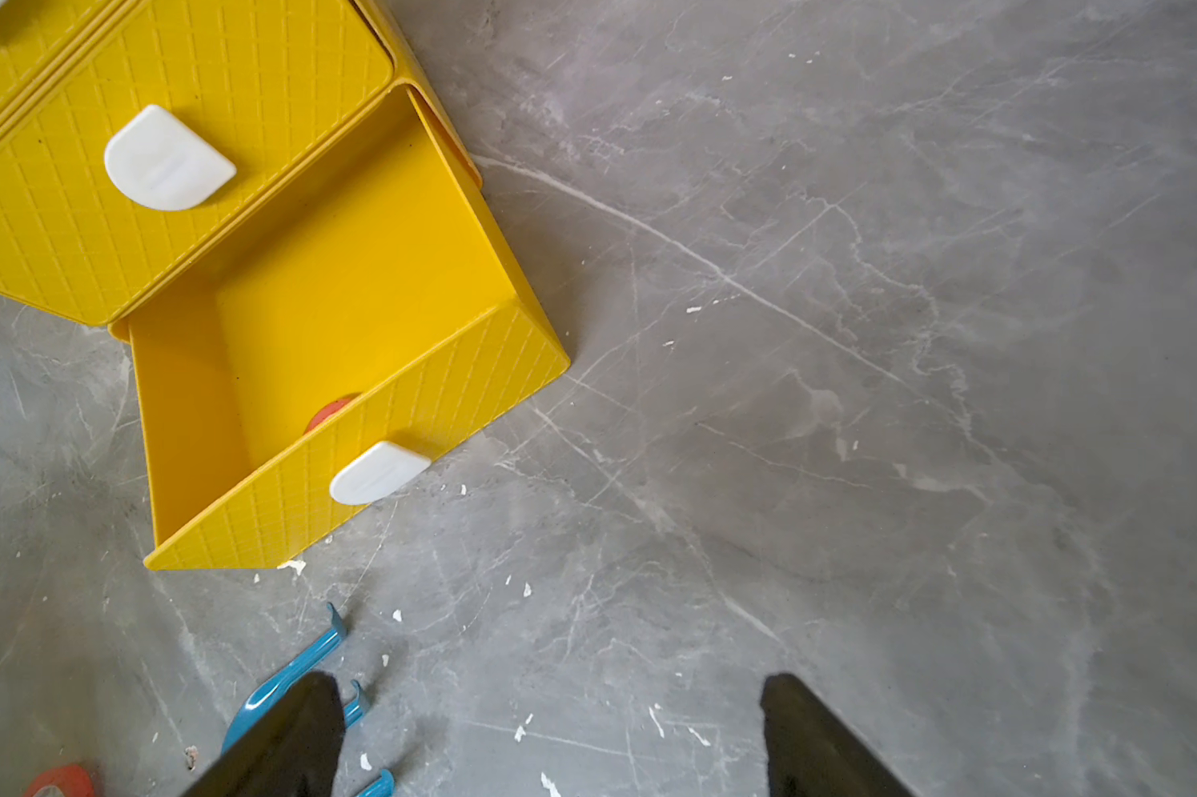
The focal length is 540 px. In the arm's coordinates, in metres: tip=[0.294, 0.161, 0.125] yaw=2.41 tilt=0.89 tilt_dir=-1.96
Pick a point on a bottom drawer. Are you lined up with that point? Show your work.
Bottom drawer: at (359, 296)
Spot straight below the gripper: (665, 656)
Error right in the picture ≈ -0.158 m
Error up in the picture ≈ 0.169 m
Picture right, in the arm's axes = (cos(yaw), sin(yaw)) = (cos(2.41), sin(2.41)) = (-0.744, 0.668)
Picture up, in the arm's axes = (-sin(yaw), cos(yaw)) = (-0.668, -0.744)
Move = error right × picture right + error up × picture up = -0.158 × (-0.744, 0.668) + 0.169 × (-0.668, -0.744) = (0.005, -0.231) m
New position = tip + move = (0.294, 0.161) + (0.005, -0.231) = (0.299, -0.070) m
Distance to move = √(0.005² + (-0.231)²) = 0.231 m
Lined up (within 0.02 m)? 0.231 ≥ 0.02, so no
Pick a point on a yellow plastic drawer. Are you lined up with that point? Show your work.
Yellow plastic drawer: at (243, 46)
Spot straight below the gripper: (665, 656)
Error right in the picture ≈ -0.118 m
Error up in the picture ≈ 0.194 m
Picture right, in the arm's axes = (cos(yaw), sin(yaw)) = (cos(2.41), sin(2.41)) = (-0.744, 0.668)
Picture up, in the arm's axes = (-sin(yaw), cos(yaw)) = (-0.668, -0.744)
Move = error right × picture right + error up × picture up = -0.118 × (-0.744, 0.668) + 0.194 × (-0.668, -0.744) = (-0.042, -0.223) m
New position = tip + move = (0.294, 0.161) + (-0.042, -0.223) = (0.252, -0.062) m
Distance to move = √((-0.042)² + (-0.223)²) = 0.227 m
Lined up (within 0.02 m)? 0.227 ≥ 0.02, so no
